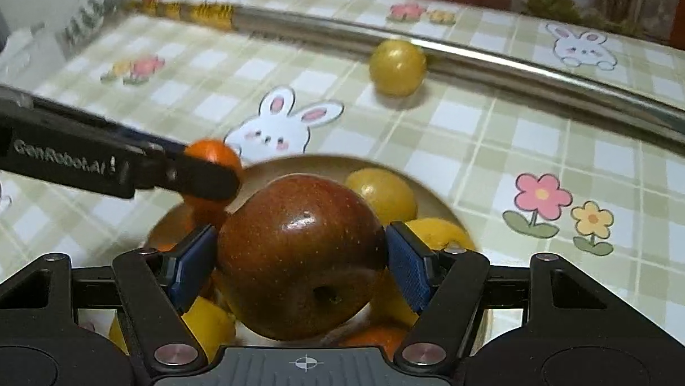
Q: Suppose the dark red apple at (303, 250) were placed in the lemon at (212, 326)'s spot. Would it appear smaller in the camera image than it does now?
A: yes
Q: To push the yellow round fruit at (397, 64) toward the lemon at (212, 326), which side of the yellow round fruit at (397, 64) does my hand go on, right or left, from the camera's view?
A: right
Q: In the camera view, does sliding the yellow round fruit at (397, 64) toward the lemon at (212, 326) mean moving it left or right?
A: left
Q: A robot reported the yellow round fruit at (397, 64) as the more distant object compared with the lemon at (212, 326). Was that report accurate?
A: yes
